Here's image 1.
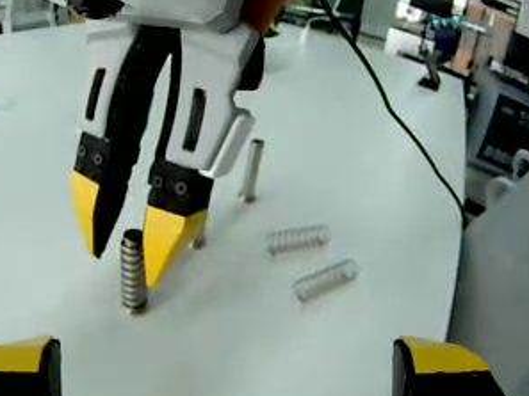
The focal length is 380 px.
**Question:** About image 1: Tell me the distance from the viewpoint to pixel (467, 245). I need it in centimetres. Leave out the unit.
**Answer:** 35.8

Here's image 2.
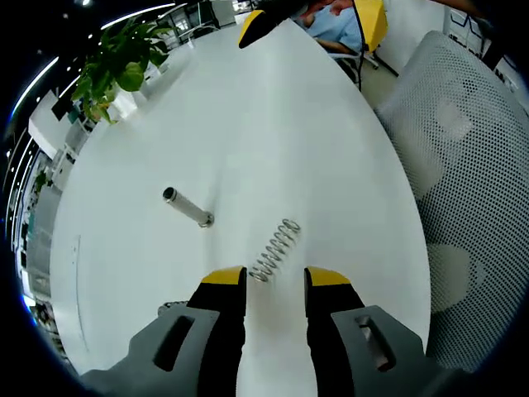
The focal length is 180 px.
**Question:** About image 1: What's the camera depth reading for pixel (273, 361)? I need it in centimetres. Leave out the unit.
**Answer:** 20.7

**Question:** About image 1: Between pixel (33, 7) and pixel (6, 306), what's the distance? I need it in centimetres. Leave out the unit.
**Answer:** 327.0

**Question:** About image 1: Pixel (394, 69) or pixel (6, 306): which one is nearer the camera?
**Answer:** pixel (6, 306)

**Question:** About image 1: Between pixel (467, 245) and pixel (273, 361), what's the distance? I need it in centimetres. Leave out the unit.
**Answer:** 26.3

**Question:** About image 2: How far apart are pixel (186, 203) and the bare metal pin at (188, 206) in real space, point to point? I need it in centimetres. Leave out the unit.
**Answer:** 0.4

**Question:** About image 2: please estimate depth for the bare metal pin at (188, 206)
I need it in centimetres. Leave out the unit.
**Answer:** 12.3

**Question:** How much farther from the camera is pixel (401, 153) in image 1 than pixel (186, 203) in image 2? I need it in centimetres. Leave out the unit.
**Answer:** 41.5

